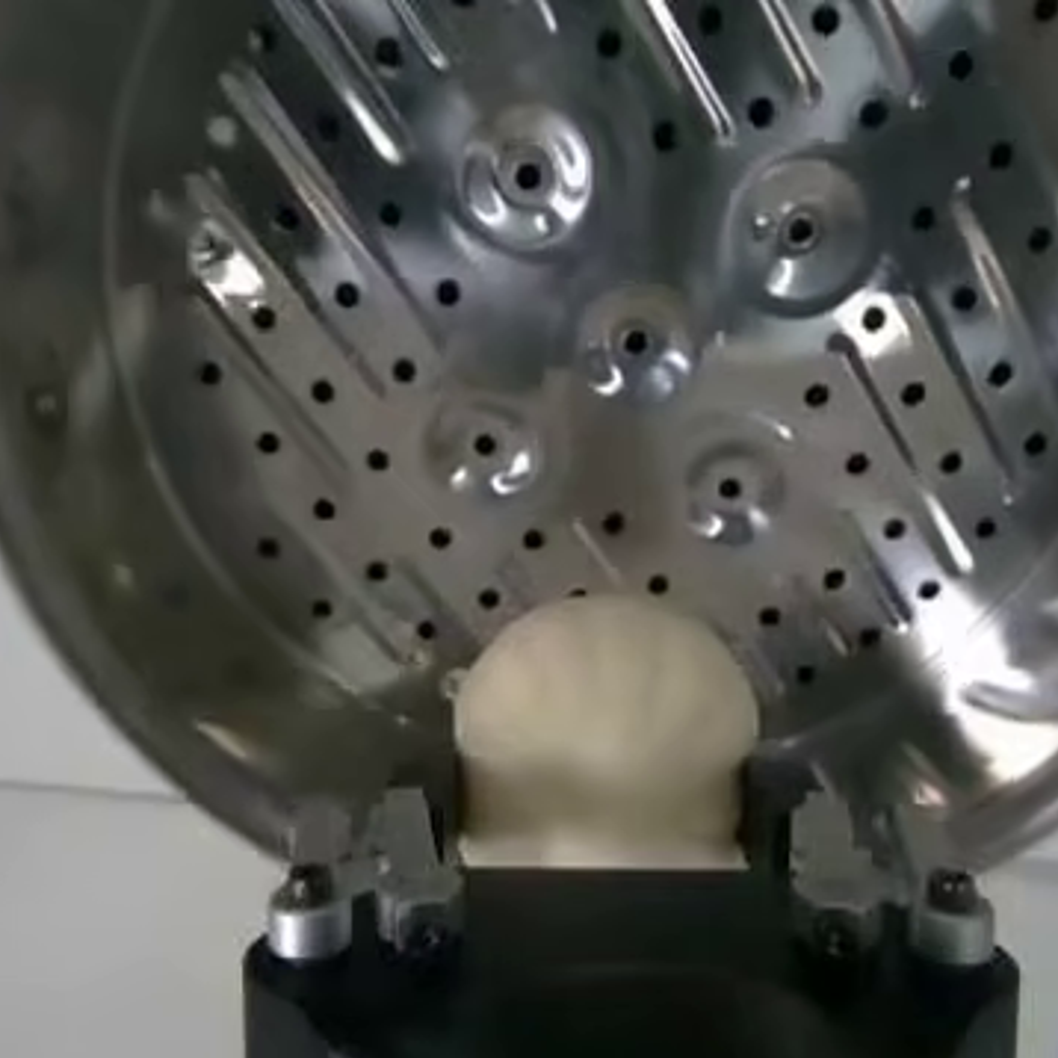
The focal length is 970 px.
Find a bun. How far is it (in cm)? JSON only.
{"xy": [601, 731], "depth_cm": 22.4}
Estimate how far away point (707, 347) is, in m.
0.267
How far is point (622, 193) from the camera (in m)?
0.251
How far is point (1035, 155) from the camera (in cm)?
24.7
